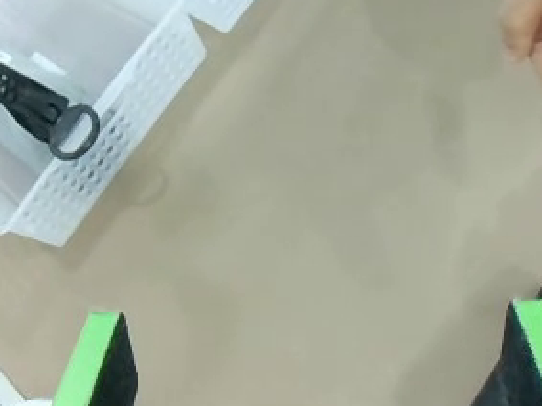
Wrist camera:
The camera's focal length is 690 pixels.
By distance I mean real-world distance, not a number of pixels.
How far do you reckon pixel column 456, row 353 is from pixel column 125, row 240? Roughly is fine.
250 mm

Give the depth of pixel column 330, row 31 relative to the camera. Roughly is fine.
515 mm

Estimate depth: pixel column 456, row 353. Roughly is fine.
408 mm

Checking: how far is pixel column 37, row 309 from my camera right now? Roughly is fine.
515 mm

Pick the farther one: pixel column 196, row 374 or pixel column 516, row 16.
Pixel column 196, row 374

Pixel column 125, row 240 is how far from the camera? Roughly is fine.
510 mm

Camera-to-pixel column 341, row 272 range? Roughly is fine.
449 mm

